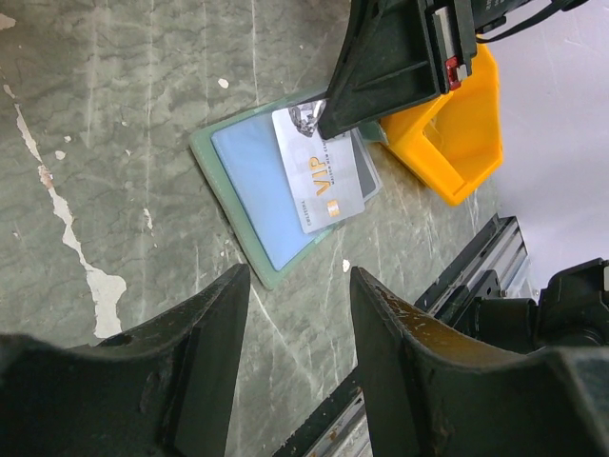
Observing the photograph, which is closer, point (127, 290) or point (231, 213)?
point (127, 290)

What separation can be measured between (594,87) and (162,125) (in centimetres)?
60.2

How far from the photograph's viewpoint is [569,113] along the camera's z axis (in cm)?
55.0

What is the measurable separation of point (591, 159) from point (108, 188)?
0.651 metres

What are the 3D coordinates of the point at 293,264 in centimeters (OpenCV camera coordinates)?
(-0.7, 2.2, 25.0)

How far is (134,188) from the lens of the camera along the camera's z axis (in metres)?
0.188

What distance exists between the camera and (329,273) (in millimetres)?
281

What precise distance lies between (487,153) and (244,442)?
1.151ft

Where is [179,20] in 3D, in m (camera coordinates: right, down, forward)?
(-0.075, -0.128, 0.224)

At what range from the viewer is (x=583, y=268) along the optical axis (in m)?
0.360

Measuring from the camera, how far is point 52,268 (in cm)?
15.8

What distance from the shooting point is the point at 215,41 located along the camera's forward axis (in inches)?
9.49

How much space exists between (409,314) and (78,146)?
6.49 inches

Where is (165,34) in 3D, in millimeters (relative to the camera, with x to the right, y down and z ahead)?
(-81, -114, 215)

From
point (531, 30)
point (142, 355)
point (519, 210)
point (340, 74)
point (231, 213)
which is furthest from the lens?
point (519, 210)

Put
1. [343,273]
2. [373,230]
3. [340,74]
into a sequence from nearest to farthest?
[340,74] < [343,273] < [373,230]

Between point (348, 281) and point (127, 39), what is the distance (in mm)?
216

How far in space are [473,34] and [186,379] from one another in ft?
0.795

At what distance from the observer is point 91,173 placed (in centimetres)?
17.5

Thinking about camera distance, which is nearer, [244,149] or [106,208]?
[106,208]

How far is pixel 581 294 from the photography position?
339 mm

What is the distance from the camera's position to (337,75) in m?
0.245

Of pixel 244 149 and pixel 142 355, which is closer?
pixel 142 355
